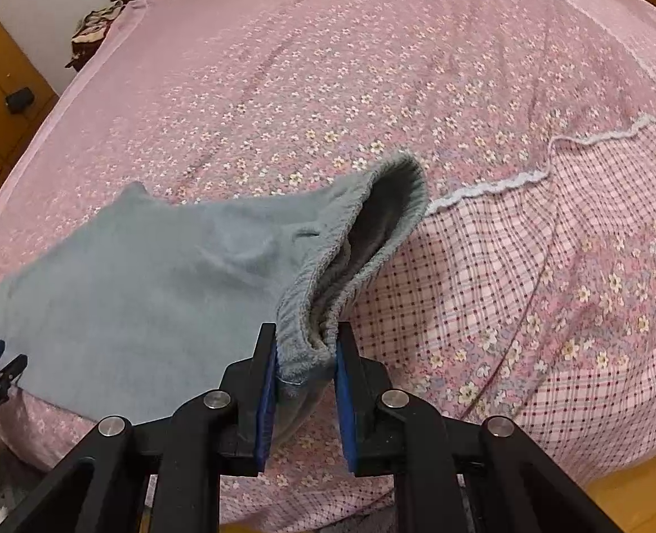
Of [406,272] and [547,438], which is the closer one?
[547,438]

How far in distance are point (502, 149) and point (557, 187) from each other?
6.5cm

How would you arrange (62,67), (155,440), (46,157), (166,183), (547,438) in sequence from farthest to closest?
1. (62,67)
2. (46,157)
3. (166,183)
4. (547,438)
5. (155,440)

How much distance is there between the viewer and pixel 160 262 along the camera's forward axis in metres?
0.261

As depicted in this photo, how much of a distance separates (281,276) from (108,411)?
183 millimetres

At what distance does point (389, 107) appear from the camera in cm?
30.6

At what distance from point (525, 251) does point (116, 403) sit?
1.016ft

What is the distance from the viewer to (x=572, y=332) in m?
0.157

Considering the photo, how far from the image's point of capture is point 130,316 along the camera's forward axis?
25.3cm

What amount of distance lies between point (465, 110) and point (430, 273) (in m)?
0.174

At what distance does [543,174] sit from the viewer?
20.5 cm

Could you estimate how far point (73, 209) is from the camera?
421 millimetres

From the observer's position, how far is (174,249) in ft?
0.850

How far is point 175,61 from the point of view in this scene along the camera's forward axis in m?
0.564

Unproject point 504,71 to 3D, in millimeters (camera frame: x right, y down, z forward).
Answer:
(192, -202, 292)

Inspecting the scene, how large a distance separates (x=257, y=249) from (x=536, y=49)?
15.40 inches

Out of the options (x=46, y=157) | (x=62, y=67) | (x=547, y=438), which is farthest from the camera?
(x=62, y=67)

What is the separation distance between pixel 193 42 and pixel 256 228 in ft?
2.032

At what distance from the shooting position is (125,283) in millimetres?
269

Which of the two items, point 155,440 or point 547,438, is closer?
point 155,440

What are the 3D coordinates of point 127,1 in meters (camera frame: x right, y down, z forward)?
(-1.134, -1.504, 1.299)

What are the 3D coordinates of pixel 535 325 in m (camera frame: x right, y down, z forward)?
(0.116, 0.035, 0.168)

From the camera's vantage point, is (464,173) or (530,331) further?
(464,173)
